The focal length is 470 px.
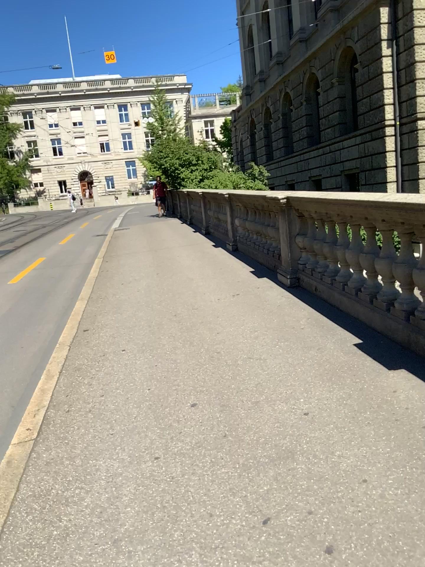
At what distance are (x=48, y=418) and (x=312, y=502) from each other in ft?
5.91

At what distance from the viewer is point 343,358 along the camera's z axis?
11.0 feet

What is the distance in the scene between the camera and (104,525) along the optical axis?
2.03m

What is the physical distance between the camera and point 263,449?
2422 millimetres

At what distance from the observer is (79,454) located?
2.59 metres

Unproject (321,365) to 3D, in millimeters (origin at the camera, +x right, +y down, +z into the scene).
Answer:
(751, 583, 3291)

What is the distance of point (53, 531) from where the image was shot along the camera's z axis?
202 centimetres

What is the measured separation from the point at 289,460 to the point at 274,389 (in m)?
0.76

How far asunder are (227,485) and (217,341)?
1.94m

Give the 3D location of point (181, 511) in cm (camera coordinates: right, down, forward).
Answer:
(-14, 100, 205)

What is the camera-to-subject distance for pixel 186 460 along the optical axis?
95.3 inches

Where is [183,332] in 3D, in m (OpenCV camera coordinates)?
(-0.28, 0.47, 4.41)

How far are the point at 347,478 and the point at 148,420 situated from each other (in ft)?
4.10

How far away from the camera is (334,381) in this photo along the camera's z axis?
3023mm

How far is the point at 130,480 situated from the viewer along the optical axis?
2312mm

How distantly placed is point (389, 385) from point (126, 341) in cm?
240

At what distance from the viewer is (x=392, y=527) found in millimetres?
1803
